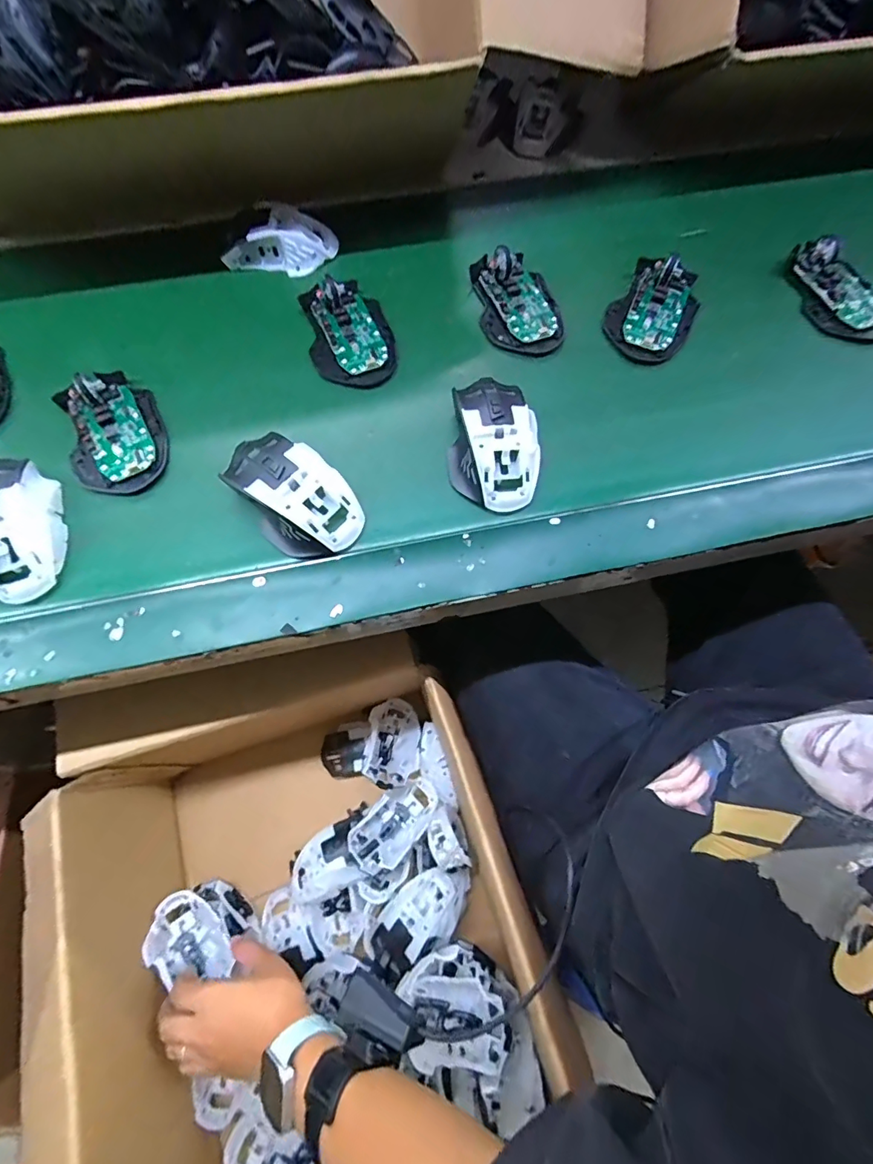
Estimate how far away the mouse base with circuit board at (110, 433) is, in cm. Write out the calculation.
Edge pixels: (117, 371), (117, 496)
Actual span ≈ 10.1 cm
Apparent span = 496 - 371 = 125 px
Focal length ≈ 470 px
Distance = focal length × actual span / apparent span = 470 × 10.1 / 125 = 38.0 cm
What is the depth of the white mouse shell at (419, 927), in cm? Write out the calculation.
Edge pixels: (470, 870), (373, 967)
Actual span ≈ 15.2 cm
Apparent span = √((470 - 373)² + (967 - 870)²) = 137 px
Distance = focal length × actual span / apparent span = 470 × 15.2 / 137 = 52.1 cm
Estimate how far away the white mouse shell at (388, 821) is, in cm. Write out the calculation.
Edge pixels: (430, 784), (359, 866)
Actual span ≈ 13.0 cm
Apparent span = √((430 - 359)² + (866 - 784)²) = 108 px
Distance = focal length × actual span / apparent span = 470 × 13.0 / 108 = 56.6 cm
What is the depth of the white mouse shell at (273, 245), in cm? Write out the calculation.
Edge pixels: (232, 241), (337, 253)
Actual span ≈ 10.1 cm
Apparent span = √((337 - 232)² + (253 - 241)²) = 106 px
Distance = focal length × actual span / apparent span = 470 × 10.1 / 106 = 44.8 cm
